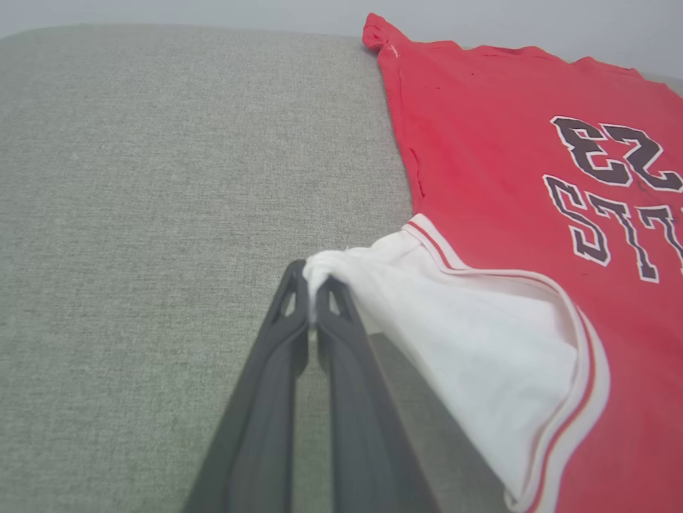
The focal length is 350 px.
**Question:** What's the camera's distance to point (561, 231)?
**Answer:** 8.7 inches

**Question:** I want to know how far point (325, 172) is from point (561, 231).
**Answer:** 6.0 inches

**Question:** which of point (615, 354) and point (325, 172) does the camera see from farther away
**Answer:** Point (325, 172)

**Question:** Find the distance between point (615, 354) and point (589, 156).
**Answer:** 6.6 inches

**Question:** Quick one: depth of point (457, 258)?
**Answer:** 7.5 inches

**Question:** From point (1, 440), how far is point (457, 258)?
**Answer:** 8.8 inches

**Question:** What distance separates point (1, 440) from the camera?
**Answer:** 5.2 inches

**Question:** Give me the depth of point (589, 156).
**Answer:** 10.7 inches

